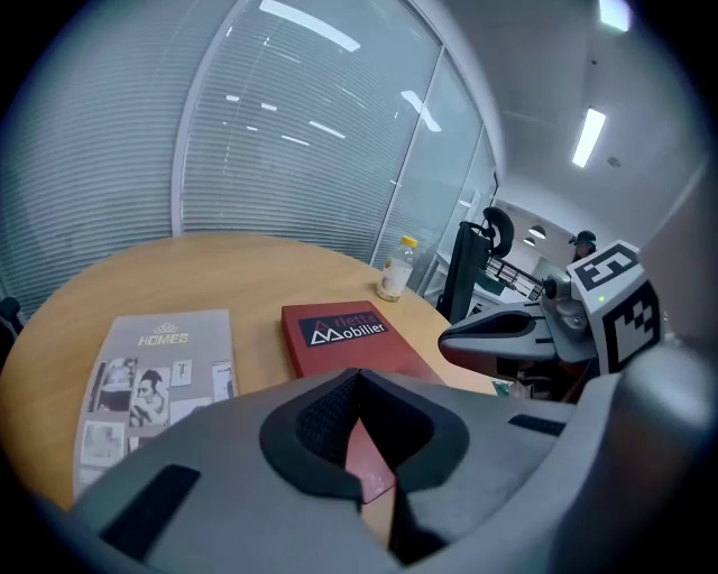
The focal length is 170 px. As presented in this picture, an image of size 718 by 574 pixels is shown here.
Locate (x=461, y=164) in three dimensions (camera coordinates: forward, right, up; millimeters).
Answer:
(1304, 1028, 1223)

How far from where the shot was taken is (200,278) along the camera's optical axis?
0.28 meters

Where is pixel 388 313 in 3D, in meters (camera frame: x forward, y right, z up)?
(0.389, 0.072, -0.061)

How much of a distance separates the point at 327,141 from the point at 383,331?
80.4 cm

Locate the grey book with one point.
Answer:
(158, 377)

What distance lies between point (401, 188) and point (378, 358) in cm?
113.0

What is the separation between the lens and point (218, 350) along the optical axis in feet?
0.48

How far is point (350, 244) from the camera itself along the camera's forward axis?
102.8 cm

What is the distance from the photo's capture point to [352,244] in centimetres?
104.2

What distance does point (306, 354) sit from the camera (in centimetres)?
18.7

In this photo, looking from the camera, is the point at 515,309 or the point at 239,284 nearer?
the point at 515,309

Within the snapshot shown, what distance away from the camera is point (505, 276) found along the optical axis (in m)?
3.05

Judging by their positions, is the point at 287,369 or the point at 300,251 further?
the point at 300,251

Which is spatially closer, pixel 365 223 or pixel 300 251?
pixel 300 251

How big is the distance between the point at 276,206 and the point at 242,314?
570mm

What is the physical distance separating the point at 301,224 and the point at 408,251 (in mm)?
576

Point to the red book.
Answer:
[336, 335]

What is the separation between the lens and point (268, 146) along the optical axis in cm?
48.4

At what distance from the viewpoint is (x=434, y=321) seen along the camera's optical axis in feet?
1.38
